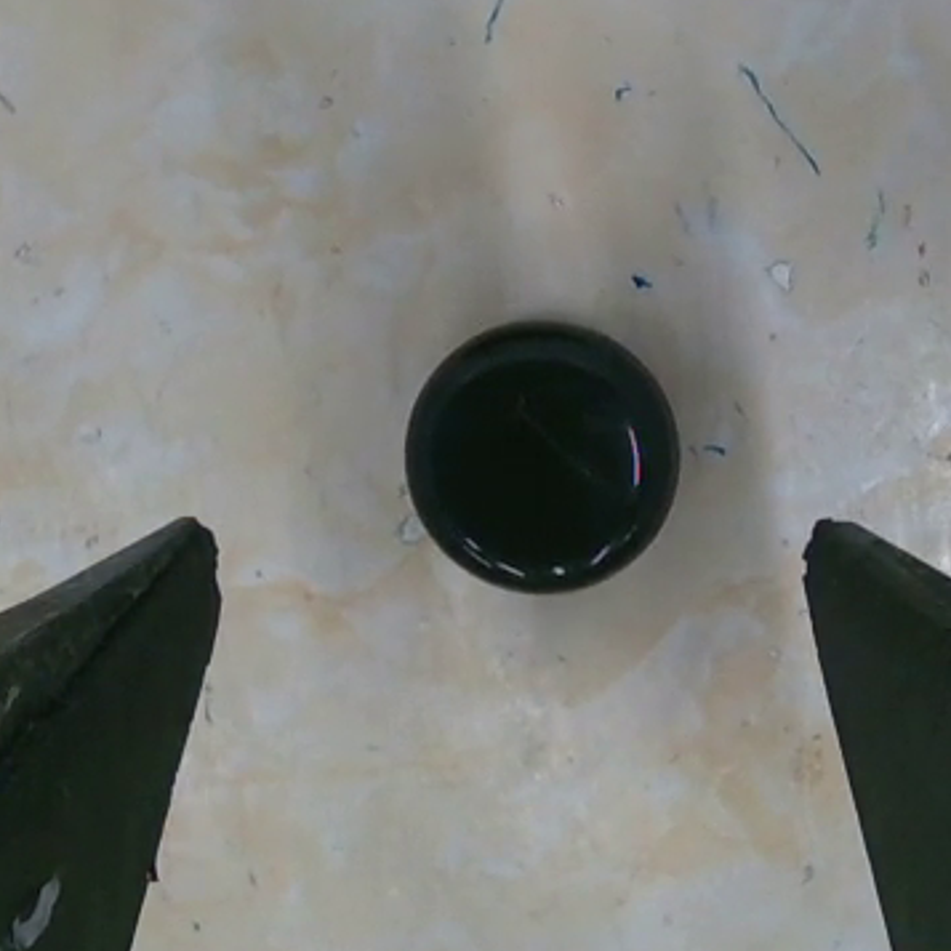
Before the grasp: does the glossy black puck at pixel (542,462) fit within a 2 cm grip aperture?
nope

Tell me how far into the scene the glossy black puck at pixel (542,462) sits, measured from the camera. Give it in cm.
18.1 cm

